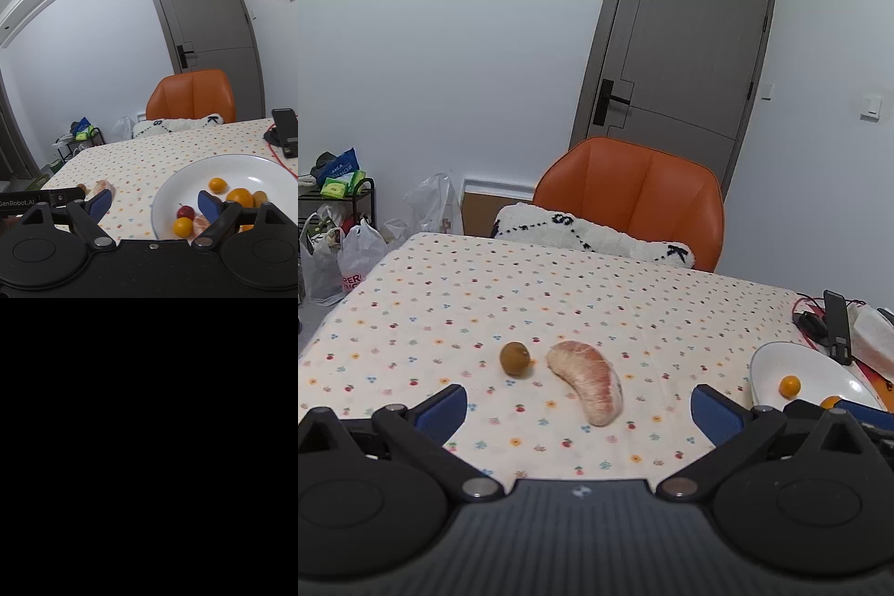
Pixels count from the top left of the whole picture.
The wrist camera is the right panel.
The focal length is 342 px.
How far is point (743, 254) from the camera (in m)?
1.517
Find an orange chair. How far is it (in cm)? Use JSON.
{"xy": [633, 197], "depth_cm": 83.8}
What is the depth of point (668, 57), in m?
1.296
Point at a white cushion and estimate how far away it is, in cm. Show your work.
Location: (594, 236)
Edge pixels: (496, 218), (690, 249)
Size in pixels = √((690 - 496)² + (249 - 218)²) = 196 px
Real size ≈ 46.0 cm
Depth = focal length · real size / size in pixels = 342 · 46.0 / 196 = 80.3 cm
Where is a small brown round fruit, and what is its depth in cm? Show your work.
Location: (514, 359)
Edge pixels: (508, 342), (522, 377)
Size in pixels = √((522 - 508)² + (377 - 342)²) = 38 px
Real size ≈ 3.1 cm
Depth = focal length · real size / size in pixels = 342 · 3.1 / 38 = 27.9 cm
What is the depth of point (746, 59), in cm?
128.8
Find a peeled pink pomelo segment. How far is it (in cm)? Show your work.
Location: (589, 383)
Edge pixels: (574, 390), (609, 364)
Size in pixels = √((609 - 574)² + (390 - 364)²) = 44 px
Real size ≈ 3.7 cm
Depth = focal length · real size / size in pixels = 342 · 3.7 / 44 = 28.8 cm
